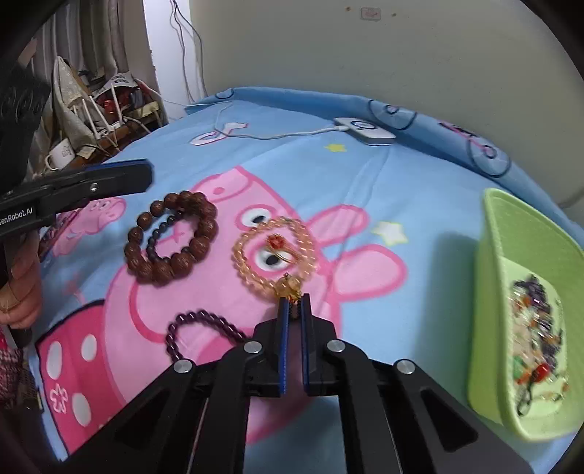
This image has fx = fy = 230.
Let me know whether the point at (256, 121) is farther from the camera than 0.9 m. Return JSON.
=> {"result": false}
How far is the point at (122, 168) located from the point at (232, 241) (m)? Round it. Return JSON.
=> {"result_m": 0.10}
Say which is nearer to the lens: the point at (376, 310) or the point at (232, 241). Return JSON.
=> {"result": "point at (376, 310)"}
Camera distance of the point at (122, 168) (m)? Round it. Return JSON.
=> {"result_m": 0.10}
Guess how far the point at (239, 229) is from the lens. Measure in m. Round it. Return JSON.
=> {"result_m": 0.17}
Less than 0.05 m from the camera: is that where the point at (219, 348) is? Return JSON.
=> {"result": false}
How far from the camera would you say the point at (373, 239) is (m)? Round it. Return JSON.
=> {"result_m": 0.16}
